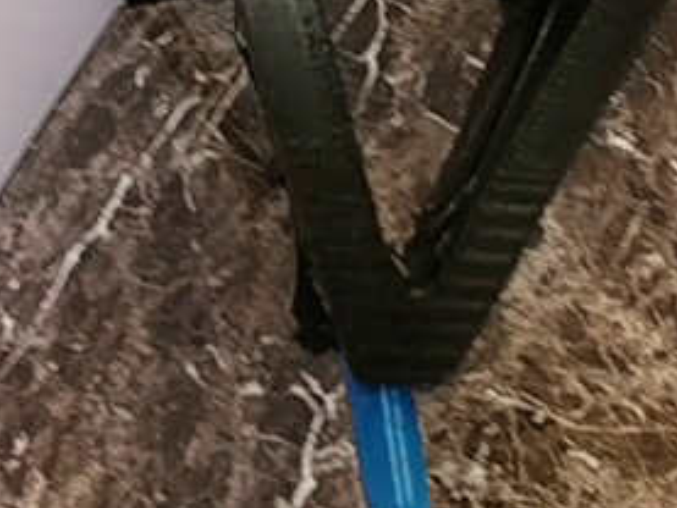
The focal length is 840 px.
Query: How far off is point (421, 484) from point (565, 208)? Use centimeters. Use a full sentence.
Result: Point (565, 208) and point (421, 484) are 33.6cm apart.
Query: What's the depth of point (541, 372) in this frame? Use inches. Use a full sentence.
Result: Seen from the camera, point (541, 372) lies at a depth of 15.1in.
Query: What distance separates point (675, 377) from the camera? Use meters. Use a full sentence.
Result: From the viewpoint of this photo, point (675, 377) is 0.353m away.
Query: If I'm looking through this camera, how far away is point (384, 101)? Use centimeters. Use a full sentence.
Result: Point (384, 101) lies at roughly 55.0cm from the camera.
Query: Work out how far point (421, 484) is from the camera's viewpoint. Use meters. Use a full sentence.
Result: The camera is separated from point (421, 484) by 0.122m.
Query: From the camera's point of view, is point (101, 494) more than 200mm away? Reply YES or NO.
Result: YES
